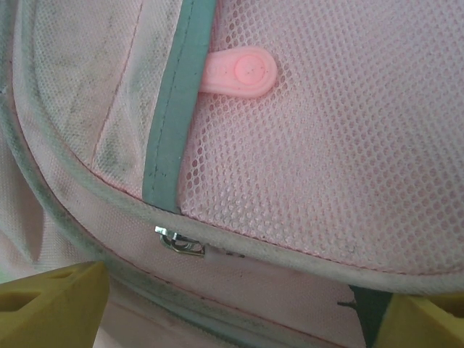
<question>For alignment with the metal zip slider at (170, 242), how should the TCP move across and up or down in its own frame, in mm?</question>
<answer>22 to the left, then 11 up</answer>
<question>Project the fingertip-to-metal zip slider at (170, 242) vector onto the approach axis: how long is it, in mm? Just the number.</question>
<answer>6</answer>
